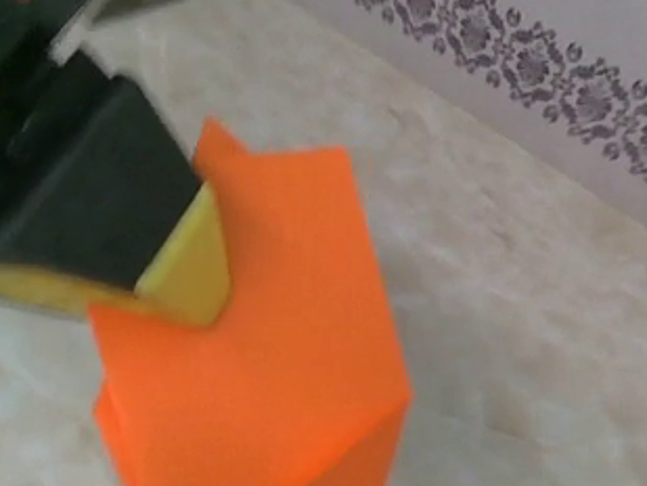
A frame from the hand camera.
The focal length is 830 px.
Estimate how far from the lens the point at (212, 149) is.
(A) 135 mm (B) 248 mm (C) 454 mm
B
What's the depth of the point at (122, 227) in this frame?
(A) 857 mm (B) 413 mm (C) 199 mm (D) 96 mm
C
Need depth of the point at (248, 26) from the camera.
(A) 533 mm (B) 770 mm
B
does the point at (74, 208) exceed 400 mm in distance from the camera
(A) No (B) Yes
A
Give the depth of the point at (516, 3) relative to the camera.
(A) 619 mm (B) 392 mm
A
